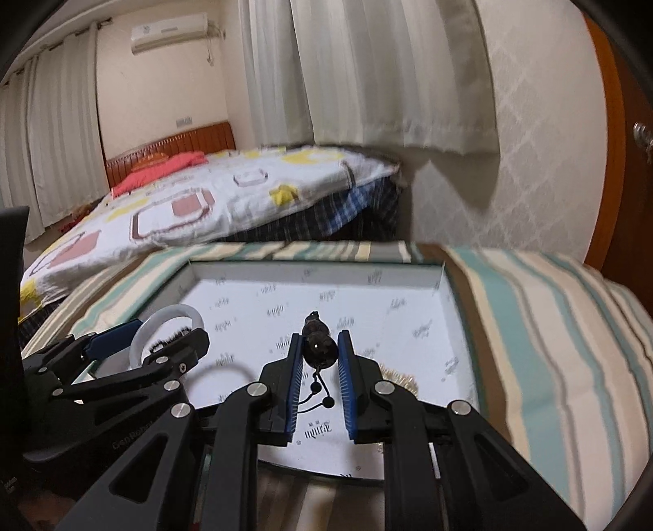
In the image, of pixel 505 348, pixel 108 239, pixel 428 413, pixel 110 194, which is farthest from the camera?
pixel 110 194

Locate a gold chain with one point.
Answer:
(398,378)

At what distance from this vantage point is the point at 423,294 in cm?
25.8

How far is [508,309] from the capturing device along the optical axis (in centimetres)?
21.6

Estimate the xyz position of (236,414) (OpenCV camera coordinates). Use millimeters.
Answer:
(-26, 44, 61)

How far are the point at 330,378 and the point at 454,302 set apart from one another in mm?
129

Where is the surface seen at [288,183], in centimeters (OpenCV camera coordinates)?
(-11.4, -24.7, 72.4)

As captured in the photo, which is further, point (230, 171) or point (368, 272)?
point (230, 171)

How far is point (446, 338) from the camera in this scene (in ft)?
0.667

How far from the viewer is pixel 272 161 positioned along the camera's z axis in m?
0.925

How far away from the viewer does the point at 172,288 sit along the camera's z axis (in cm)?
28.1

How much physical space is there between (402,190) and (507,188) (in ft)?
1.386

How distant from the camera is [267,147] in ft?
4.778

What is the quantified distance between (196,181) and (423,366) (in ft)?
3.210

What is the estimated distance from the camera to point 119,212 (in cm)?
68.1

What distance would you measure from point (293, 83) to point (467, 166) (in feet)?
3.023

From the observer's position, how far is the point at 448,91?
0.491 meters

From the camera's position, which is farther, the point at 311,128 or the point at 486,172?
the point at 311,128
